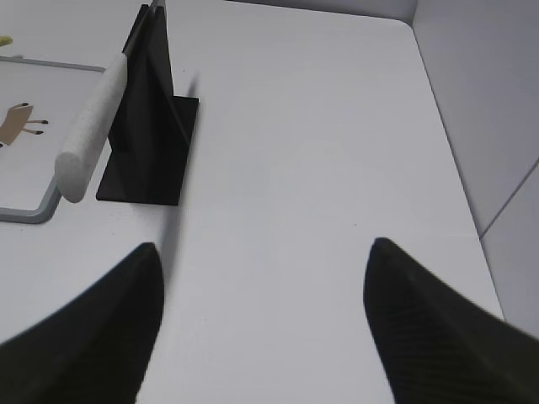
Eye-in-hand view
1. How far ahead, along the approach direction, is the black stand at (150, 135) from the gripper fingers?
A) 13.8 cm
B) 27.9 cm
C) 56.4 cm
B) 27.9 cm
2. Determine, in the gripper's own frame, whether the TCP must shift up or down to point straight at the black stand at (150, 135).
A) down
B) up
A) down
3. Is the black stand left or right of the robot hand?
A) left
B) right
A) left
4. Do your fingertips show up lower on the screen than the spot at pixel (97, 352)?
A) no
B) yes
A) no
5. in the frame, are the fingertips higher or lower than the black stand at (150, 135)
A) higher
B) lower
B) lower
